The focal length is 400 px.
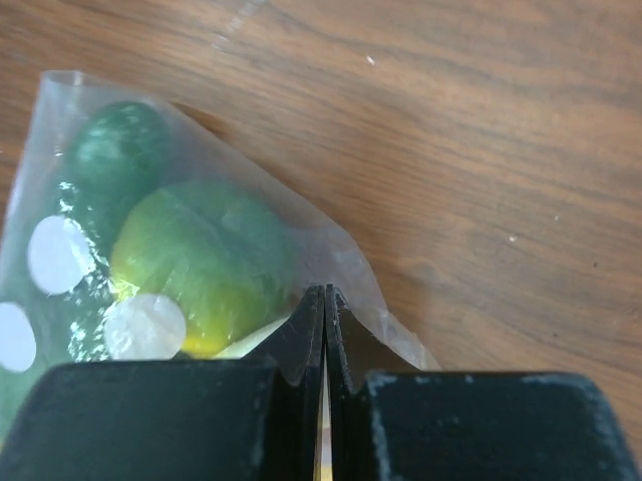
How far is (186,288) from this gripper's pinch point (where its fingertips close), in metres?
0.056

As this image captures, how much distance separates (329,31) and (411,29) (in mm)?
36

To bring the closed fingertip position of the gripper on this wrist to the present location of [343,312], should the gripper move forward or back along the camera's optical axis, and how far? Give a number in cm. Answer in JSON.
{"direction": "back", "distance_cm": 3.6}

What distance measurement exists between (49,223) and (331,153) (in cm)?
12.5

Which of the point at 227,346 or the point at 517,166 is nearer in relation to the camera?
the point at 227,346

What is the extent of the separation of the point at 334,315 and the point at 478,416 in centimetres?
8.0

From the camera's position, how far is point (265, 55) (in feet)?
0.585

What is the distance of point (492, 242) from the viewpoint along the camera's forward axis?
191mm

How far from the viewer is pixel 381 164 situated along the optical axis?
0.612ft

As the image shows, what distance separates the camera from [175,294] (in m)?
0.155

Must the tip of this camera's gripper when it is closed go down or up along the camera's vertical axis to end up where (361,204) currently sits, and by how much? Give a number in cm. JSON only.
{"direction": "up", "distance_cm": 3.8}

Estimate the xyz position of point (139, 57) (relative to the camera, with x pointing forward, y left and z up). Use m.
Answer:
(0.185, 0.090, 0.090)

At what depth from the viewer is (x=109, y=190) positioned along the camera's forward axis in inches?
6.36

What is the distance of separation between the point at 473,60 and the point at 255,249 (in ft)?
0.412

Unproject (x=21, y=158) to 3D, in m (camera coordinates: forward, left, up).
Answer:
(0.207, 0.163, 0.047)

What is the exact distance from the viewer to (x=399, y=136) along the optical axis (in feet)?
0.596

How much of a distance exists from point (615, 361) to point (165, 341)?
218 mm

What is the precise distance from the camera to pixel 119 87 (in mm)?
191

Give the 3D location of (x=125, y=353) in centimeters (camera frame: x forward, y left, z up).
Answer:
(15.5, 8.0, -4.2)

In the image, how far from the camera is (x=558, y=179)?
0.178 m

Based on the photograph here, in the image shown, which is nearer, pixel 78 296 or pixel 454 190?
pixel 78 296

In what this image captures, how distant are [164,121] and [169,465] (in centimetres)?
18.0

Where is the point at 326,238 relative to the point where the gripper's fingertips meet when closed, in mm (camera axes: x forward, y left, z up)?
(48, 0, 22)

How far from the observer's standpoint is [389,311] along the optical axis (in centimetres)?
20.8
